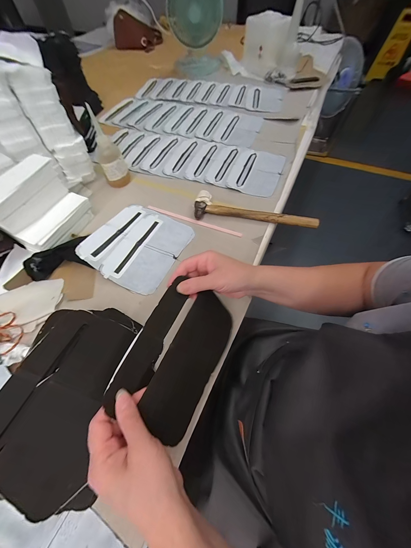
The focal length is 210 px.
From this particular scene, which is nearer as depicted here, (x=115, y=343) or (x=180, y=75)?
(x=115, y=343)

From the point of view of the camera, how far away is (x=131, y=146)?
660 mm

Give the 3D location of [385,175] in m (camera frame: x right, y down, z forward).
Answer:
(1.586, -0.872, 1.876)

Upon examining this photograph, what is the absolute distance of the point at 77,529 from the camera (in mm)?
250

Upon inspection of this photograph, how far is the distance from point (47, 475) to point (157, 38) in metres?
2.002

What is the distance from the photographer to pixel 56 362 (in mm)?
286

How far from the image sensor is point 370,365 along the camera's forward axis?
9.08 inches

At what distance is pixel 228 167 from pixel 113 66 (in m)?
1.141

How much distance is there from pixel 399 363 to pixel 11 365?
52.3 centimetres

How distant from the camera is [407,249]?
1.514 metres

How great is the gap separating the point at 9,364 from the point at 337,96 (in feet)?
7.166

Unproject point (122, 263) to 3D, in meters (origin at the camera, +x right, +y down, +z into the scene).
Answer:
(-0.176, -0.023, 0.452)

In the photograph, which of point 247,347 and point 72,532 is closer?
point 72,532

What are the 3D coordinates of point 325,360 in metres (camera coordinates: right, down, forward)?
(0.154, 0.112, 0.274)

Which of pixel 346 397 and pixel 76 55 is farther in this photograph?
pixel 76 55

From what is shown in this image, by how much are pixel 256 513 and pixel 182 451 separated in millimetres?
253

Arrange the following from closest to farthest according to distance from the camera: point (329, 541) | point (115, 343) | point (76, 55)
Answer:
point (329, 541) < point (115, 343) < point (76, 55)

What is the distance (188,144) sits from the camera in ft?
2.204

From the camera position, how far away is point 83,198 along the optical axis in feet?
1.610

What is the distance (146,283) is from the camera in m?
0.424

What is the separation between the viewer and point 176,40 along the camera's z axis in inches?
37.00

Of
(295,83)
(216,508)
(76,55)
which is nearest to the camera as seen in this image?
(216,508)

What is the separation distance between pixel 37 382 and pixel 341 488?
0.348m
